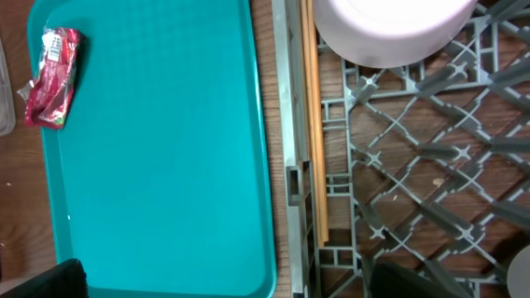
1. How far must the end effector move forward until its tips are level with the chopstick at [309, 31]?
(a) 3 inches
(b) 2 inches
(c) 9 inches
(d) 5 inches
(c)
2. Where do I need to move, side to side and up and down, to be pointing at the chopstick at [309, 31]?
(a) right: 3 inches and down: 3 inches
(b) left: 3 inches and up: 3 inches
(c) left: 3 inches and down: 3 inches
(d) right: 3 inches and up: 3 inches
(d)
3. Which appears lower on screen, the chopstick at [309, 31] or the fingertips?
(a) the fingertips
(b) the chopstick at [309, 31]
(a)
